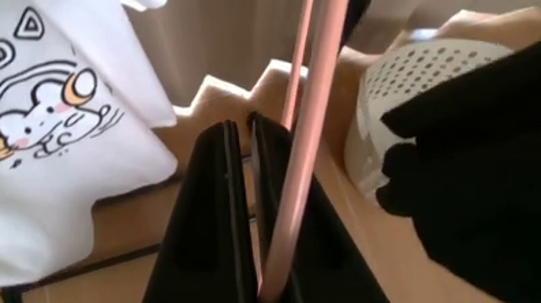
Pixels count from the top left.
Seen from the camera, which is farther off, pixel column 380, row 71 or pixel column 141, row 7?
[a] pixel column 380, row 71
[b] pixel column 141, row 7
a
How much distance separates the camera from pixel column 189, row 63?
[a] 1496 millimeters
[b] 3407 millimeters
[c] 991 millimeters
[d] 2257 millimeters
c
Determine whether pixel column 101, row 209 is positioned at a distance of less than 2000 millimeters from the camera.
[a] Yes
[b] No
a
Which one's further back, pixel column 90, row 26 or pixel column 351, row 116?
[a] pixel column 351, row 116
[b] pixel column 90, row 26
a
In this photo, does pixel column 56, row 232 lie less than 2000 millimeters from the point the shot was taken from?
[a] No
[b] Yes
b
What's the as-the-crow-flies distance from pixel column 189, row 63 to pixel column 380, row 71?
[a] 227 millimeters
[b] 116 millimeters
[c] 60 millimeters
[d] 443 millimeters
d
